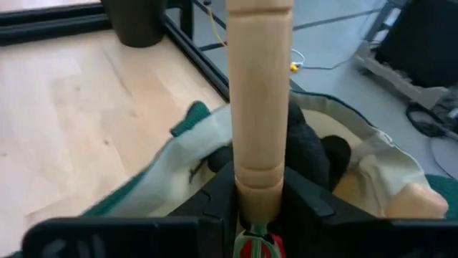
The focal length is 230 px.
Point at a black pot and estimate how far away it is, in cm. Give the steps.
Pixel: (137, 15)
Edge pixels: (111, 23), (164, 23)
Apparent size = 164 - 111 = 53 px
Actual size ≈ 8.5 cm
Distance = focal length · actual size / apparent size = 230 · 8.5 / 53 = 36.9 cm
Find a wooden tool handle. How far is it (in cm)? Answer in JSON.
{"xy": [260, 17], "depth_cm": 5.6}
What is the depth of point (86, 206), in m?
0.22
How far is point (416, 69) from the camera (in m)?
1.78
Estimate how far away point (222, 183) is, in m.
0.08
